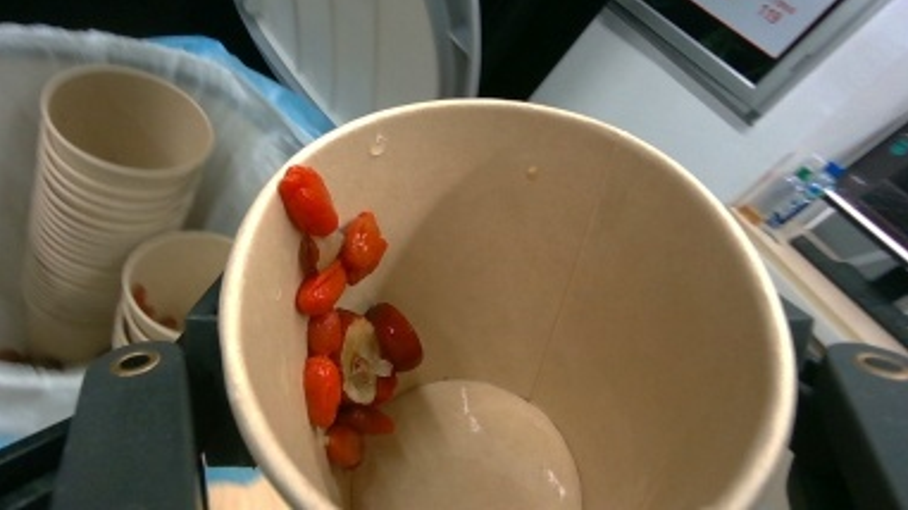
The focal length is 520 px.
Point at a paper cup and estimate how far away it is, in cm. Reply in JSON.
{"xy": [573, 277], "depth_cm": 12.0}
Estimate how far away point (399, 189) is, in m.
0.11
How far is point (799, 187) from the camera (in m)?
1.25
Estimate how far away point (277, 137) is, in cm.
30.1
